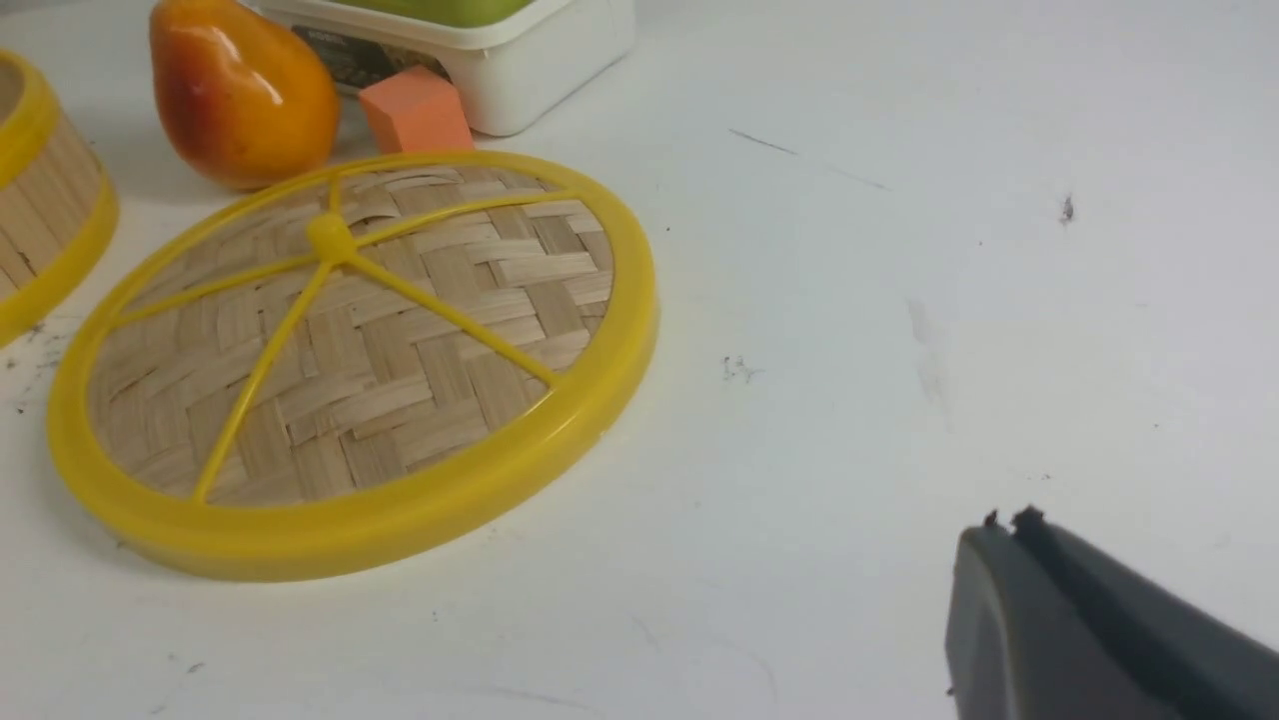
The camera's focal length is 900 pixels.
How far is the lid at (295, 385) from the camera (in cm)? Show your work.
True span ≈ 21.4 cm
Edge pixels: (55, 466), (654, 266)
Apparent span = sqrt((654 - 55)^2 + (466 - 266)^2) = 632 px
Distance from the camera = focal length * true span / apparent span = 900 * 21.4 / 632 = 30.5 cm
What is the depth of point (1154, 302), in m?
0.321
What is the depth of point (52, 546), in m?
0.300
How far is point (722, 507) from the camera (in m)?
0.279
